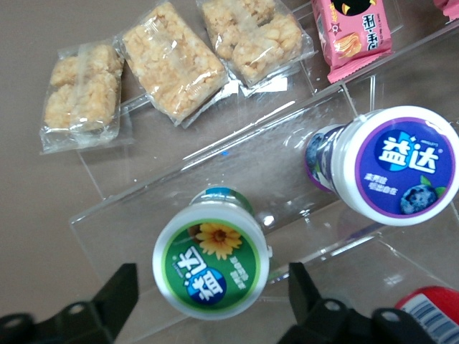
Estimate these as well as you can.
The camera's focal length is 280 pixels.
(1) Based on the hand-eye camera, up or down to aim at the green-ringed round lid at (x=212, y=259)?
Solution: up
